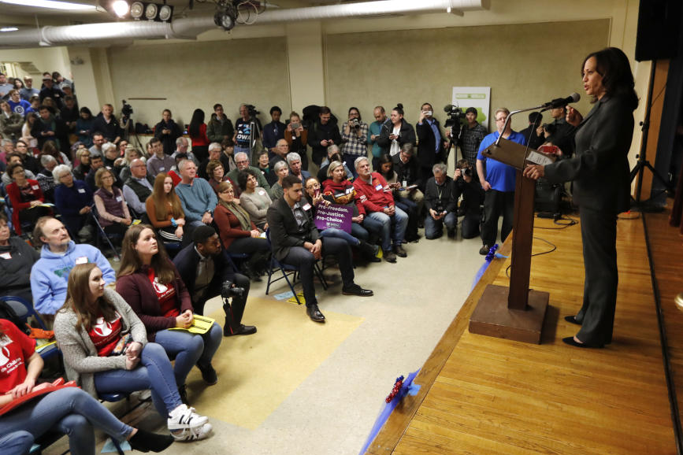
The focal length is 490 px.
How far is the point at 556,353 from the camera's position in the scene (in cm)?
256

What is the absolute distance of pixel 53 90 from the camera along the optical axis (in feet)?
36.1

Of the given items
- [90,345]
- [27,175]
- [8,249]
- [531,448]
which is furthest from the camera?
[27,175]

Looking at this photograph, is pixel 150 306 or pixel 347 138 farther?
pixel 347 138

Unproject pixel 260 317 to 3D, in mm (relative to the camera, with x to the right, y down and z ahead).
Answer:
(-696, 773, 4183)

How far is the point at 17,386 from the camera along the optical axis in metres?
2.24

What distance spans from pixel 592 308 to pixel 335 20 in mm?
7605

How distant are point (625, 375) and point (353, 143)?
6.60m

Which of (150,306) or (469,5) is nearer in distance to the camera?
(150,306)

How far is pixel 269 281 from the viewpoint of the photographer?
4.66 metres

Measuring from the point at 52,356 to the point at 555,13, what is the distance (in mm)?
7472

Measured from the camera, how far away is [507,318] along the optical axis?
2.76 m

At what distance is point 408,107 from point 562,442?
281 inches

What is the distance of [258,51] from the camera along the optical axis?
31.1 ft

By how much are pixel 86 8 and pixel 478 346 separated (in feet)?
30.5

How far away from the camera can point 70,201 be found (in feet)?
18.1

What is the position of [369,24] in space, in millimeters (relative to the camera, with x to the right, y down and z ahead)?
(476, -3505, 8425)

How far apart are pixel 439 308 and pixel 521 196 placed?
2.00m

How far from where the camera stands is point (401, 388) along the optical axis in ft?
7.57

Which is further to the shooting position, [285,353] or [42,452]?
[285,353]

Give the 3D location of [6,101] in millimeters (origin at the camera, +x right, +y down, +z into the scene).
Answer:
(-7189, -2715, 10455)

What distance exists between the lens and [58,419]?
221cm

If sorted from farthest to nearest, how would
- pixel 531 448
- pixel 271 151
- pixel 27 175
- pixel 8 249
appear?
pixel 271 151 → pixel 27 175 → pixel 8 249 → pixel 531 448
